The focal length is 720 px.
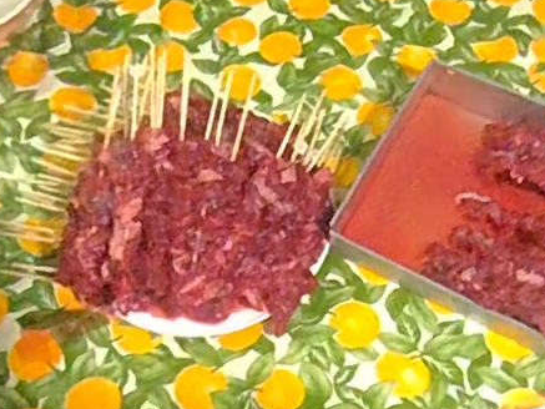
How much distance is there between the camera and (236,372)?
646mm

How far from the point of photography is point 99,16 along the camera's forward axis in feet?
2.821

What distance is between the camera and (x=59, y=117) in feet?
2.546

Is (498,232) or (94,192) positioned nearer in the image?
(94,192)

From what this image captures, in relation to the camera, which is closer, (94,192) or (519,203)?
(94,192)

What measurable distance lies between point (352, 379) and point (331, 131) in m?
0.267

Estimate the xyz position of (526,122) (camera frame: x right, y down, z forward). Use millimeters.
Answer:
(267, -86, 742)

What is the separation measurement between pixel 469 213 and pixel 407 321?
0.421 feet

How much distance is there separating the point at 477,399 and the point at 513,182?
0.715ft

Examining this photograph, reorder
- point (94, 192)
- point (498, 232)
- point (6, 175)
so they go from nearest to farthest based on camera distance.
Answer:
point (94, 192) < point (498, 232) < point (6, 175)

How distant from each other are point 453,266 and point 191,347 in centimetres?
25.5

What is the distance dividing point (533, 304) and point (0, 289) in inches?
19.17

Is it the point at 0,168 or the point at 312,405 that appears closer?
the point at 312,405

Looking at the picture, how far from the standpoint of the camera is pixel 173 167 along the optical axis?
0.608 m

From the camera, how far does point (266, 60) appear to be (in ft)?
2.715

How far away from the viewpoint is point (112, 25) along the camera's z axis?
0.854 metres

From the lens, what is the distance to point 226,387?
0.640 m

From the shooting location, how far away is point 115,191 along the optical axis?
24.24 inches

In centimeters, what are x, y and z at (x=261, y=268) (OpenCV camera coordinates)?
(-1.0, 5.7, 64.0)

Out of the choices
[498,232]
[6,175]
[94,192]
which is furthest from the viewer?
[6,175]

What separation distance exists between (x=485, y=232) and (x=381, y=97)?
20.0 cm

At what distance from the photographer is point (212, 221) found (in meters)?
0.620

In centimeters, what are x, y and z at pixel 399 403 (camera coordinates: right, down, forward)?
(11.2, 17.6, 62.4)
